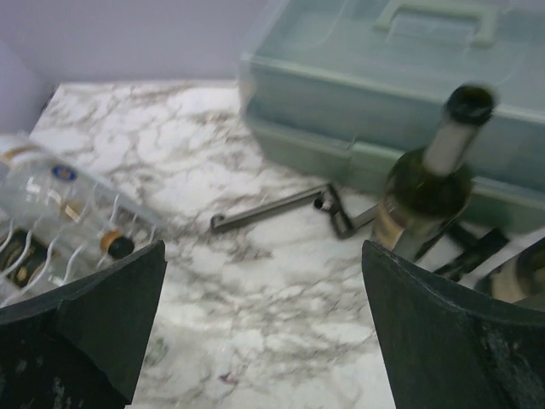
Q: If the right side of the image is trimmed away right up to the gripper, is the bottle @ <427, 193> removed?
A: yes
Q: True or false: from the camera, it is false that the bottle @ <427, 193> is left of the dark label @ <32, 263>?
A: true
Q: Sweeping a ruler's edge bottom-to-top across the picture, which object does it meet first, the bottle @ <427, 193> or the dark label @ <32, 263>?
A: the dark label
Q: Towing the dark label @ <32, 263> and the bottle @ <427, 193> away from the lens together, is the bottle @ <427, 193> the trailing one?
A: yes
